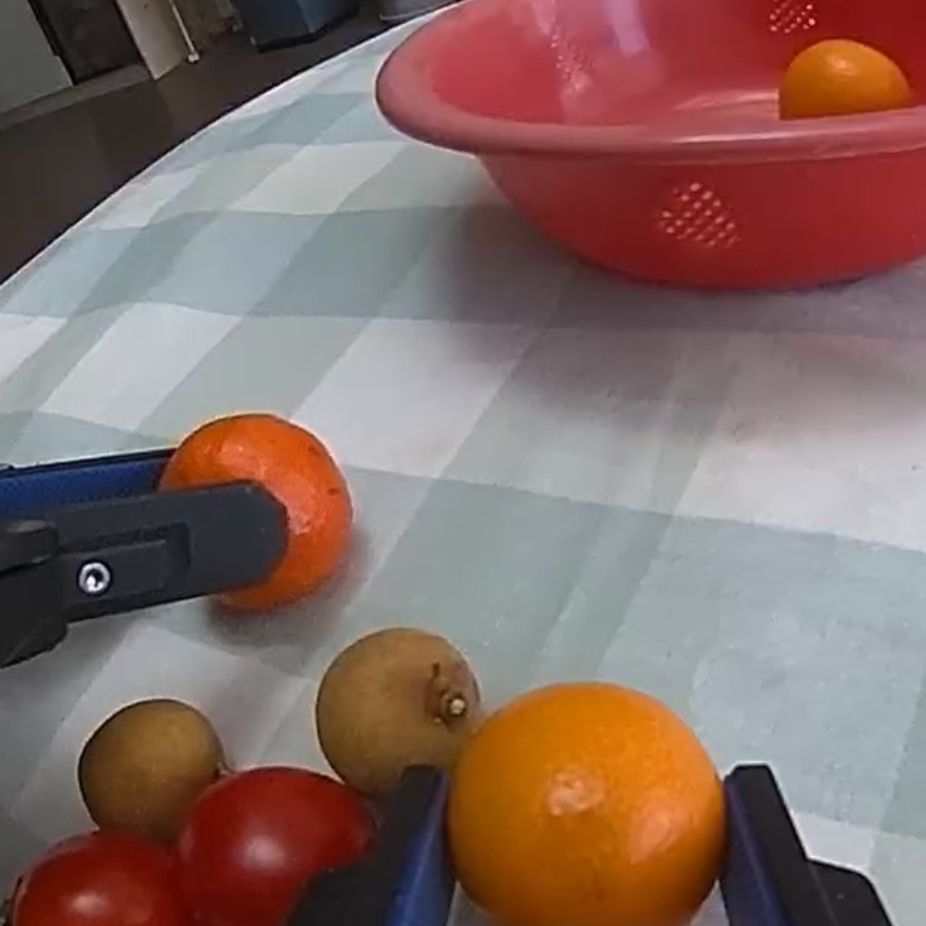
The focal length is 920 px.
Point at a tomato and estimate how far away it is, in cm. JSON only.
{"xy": [259, 833], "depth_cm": 12.0}
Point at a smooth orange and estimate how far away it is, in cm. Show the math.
Position in the image: (583, 800)
Endpoints: (447, 822), (724, 822)
Span in pixels = 724 − 447 = 277 px
Physical span ≈ 3.4 cm
Depth = focal length × physical span / span in pixels = 920 × 3.4 / 277 = 11.3 cm
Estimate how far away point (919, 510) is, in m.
0.163
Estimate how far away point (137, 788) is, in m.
0.138
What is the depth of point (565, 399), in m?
0.206
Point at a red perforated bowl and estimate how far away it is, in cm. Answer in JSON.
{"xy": [618, 83], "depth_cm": 27.9}
